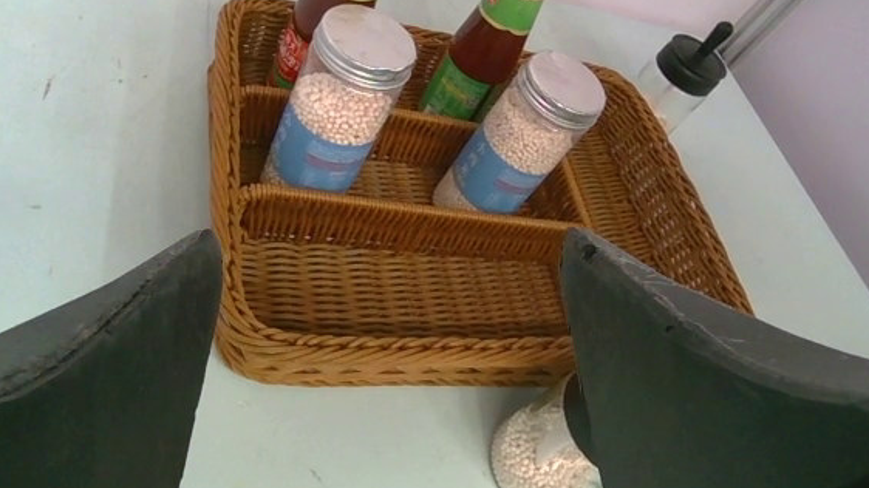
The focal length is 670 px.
How far the fingers are from the brown wicker divided tray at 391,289?
about 31.3 cm
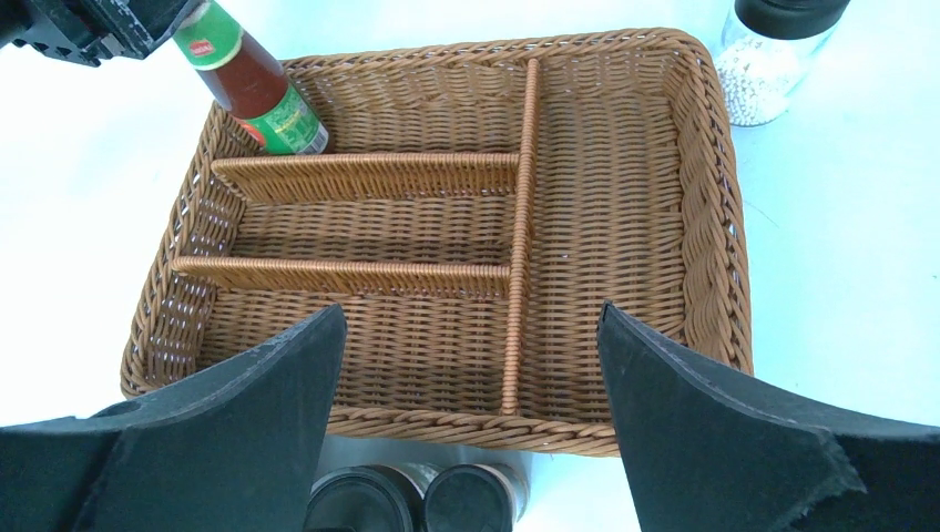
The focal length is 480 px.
How far the fingers are from the black cap at 468,499?
about 10.8 cm
